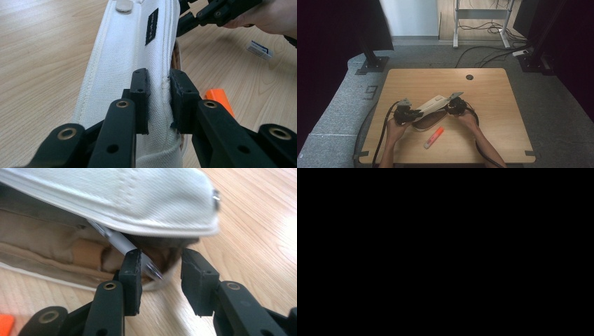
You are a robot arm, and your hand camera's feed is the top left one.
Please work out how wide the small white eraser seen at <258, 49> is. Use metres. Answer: 0.021m
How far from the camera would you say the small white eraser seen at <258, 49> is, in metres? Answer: 0.272m
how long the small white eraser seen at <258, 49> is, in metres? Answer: 0.045m
